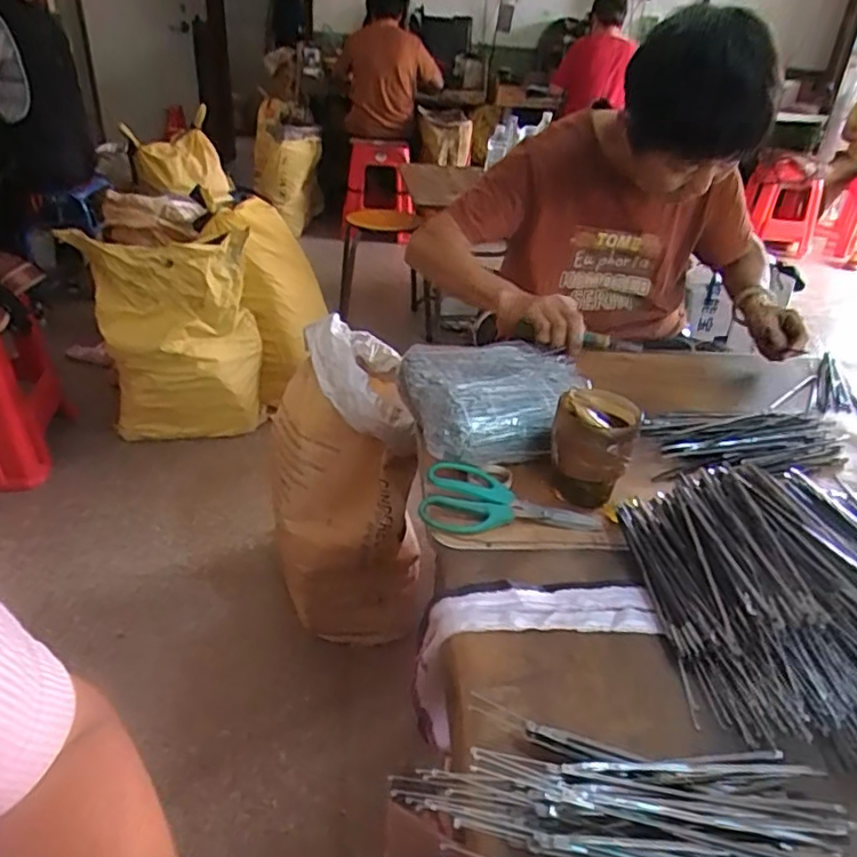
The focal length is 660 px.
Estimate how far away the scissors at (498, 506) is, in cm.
69.5
